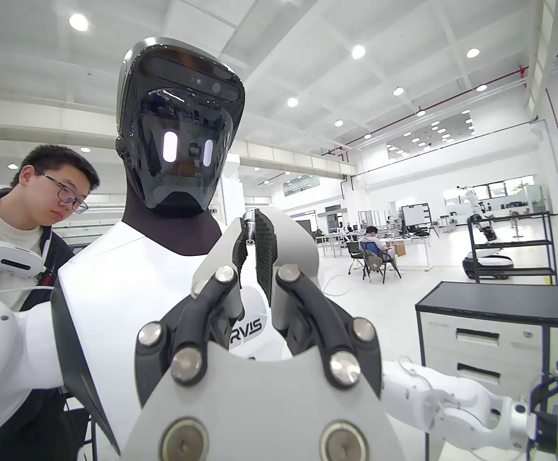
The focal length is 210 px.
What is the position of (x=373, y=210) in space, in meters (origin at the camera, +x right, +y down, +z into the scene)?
(3.115, -0.410, 6.065)

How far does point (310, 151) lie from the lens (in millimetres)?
6520

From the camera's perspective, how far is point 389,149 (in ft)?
20.25

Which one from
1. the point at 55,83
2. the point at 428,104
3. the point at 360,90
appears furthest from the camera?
the point at 428,104

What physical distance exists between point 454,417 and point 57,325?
55.6cm

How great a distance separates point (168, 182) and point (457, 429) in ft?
1.89

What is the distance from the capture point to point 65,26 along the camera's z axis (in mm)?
2366

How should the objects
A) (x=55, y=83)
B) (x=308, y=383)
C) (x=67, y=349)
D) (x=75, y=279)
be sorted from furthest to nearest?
(x=55, y=83) > (x=75, y=279) > (x=67, y=349) > (x=308, y=383)

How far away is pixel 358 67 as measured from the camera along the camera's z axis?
366.3 cm

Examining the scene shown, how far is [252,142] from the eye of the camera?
18.070 ft

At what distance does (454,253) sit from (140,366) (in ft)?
17.54

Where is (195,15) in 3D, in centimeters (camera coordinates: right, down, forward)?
(-95.5, -283.9, 265.2)

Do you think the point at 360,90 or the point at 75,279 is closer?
the point at 75,279

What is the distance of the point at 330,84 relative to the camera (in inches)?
158.53

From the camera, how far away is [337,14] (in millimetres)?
2766

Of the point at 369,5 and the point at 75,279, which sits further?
the point at 369,5

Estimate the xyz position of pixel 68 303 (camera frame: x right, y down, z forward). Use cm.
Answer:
(-19.7, 7.8, 20.1)

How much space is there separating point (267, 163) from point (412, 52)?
3.75 m

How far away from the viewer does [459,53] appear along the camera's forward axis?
3248mm

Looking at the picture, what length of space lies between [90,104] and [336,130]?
540.6 centimetres

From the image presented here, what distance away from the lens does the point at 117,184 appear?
5113mm

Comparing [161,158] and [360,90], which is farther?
[360,90]

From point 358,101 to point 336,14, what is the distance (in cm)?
204.3
